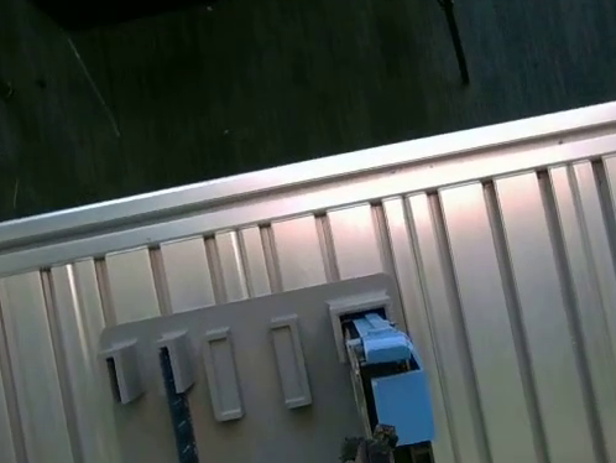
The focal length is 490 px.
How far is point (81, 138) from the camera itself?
1197 mm

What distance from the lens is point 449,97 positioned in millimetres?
1159

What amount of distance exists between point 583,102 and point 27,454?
1264mm

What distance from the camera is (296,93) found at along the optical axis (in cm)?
117.7

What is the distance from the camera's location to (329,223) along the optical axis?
0.34 m

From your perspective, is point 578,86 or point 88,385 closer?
point 88,385

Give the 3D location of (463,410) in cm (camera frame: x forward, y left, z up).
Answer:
(32.9, -10.8, -12.4)

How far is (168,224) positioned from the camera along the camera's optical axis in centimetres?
34.8

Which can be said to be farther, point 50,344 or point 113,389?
point 50,344

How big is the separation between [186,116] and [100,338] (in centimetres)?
92.6

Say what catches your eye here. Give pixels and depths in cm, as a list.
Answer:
- disk (392, 378): 17.9 cm
- slatted metal table (559, 260): 33.2 cm
- grey slotted holder (255, 445): 32.7 cm

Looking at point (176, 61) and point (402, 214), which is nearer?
point (402, 214)

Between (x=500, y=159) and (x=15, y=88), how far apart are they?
4.083 ft

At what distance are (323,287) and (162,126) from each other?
96.7 cm

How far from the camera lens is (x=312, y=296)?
0.33m

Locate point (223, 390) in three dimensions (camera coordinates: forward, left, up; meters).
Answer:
(0.323, 0.056, -0.105)

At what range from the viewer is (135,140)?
118.8 cm

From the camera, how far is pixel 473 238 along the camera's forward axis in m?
0.34
